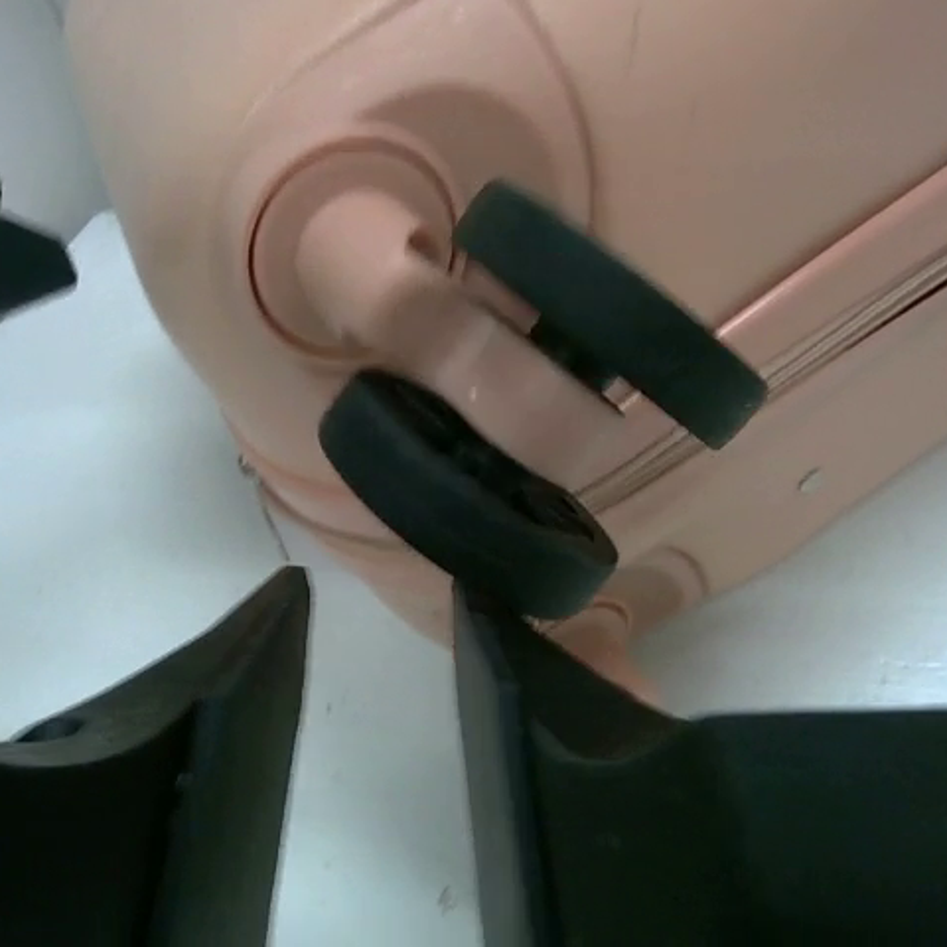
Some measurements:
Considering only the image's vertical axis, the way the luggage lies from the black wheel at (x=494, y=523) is up.
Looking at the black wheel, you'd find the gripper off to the left in this shot.
